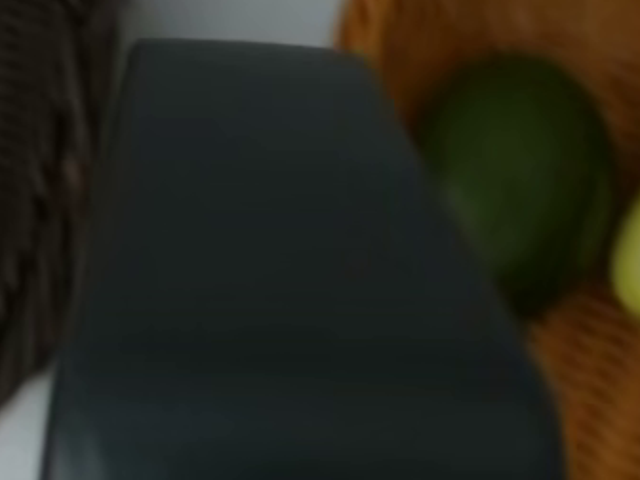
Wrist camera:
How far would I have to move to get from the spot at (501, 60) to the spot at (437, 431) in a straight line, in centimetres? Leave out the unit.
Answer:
26.4
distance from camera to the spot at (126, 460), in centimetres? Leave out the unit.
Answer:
7.3
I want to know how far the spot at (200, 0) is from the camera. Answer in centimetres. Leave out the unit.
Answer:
39.4
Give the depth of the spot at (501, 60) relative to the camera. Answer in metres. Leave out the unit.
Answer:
0.329
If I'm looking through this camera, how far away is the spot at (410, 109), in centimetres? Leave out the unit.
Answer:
33.9
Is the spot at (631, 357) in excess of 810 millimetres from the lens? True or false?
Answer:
false
